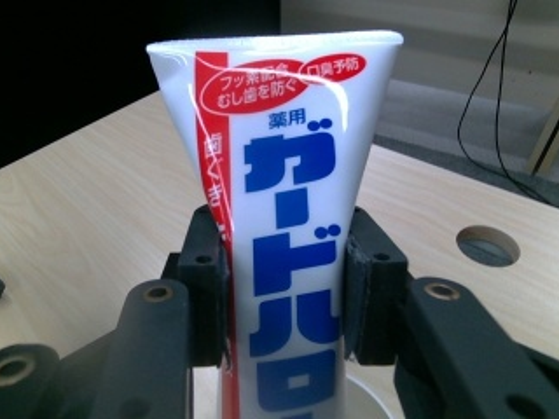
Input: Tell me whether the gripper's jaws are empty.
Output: No, the jaws are holding something.
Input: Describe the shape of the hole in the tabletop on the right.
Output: Round
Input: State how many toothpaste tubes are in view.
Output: There is one toothpaste tube.
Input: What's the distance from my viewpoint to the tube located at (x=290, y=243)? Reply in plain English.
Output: Measured from the camera, the tube located at (x=290, y=243) is 86 mm away.
